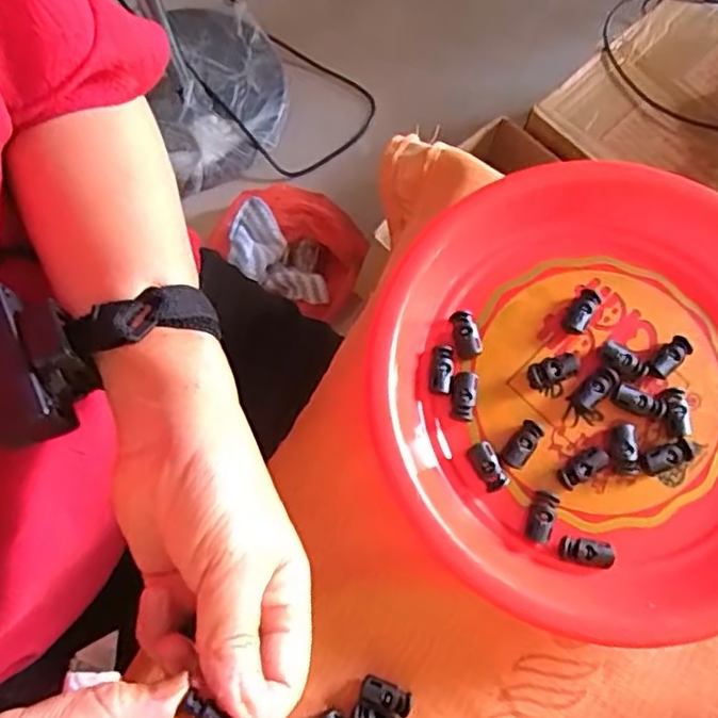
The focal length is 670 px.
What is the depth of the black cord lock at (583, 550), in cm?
35.9
